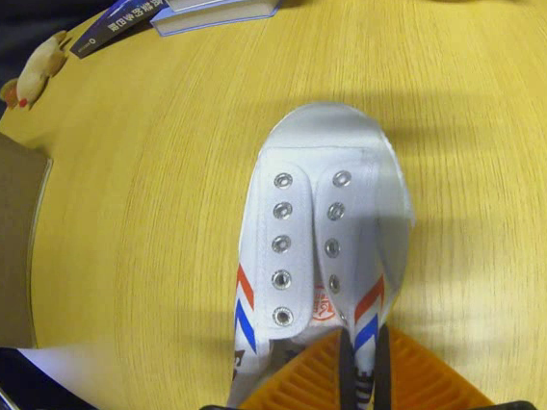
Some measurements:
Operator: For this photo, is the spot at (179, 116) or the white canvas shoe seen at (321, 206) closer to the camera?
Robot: white canvas shoe seen at (321, 206)
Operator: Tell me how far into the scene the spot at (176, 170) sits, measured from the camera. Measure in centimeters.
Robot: 25.3
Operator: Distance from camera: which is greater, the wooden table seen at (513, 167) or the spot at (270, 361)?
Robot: wooden table seen at (513, 167)
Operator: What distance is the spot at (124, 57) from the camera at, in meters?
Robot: 0.374
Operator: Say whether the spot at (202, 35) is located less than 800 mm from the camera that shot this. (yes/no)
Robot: Yes
